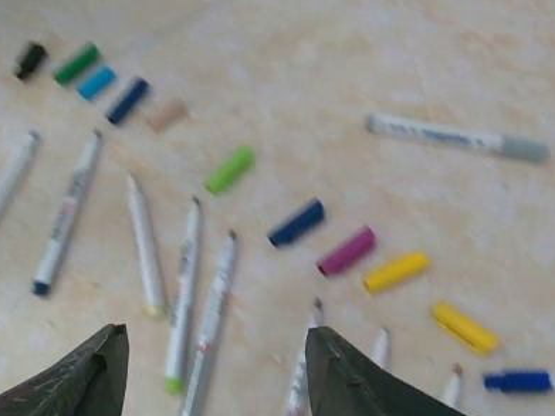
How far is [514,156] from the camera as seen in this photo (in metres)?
0.400

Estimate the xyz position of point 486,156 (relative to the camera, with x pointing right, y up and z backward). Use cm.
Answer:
(14.4, 3.5, -40.4)

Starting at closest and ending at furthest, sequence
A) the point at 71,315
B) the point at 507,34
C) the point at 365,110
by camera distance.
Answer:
the point at 71,315 → the point at 365,110 → the point at 507,34

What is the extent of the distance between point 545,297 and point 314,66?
237 mm

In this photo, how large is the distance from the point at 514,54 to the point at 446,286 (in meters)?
0.208

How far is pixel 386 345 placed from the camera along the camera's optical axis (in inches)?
13.08

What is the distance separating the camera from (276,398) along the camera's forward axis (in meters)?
0.318

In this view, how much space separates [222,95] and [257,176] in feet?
0.264

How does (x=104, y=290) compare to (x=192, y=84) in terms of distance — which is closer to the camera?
(x=104, y=290)

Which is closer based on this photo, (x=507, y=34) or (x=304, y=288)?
(x=304, y=288)

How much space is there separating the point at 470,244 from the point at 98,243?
0.246m

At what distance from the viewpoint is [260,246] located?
37.0cm

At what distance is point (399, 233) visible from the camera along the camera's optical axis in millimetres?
373

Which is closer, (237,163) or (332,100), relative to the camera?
(237,163)

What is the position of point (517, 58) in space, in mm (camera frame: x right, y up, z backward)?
(182, 112, -451)

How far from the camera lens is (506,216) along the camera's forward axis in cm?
38.0

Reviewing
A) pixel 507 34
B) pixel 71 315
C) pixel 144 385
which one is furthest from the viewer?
pixel 507 34

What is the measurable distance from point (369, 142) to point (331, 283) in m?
0.115

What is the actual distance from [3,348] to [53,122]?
0.595 feet

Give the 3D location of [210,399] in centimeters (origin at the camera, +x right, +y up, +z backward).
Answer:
(-3.9, -11.3, -31.7)

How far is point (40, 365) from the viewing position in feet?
1.077

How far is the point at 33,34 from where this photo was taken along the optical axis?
47.9 cm

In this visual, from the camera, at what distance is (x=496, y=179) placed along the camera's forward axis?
394 millimetres
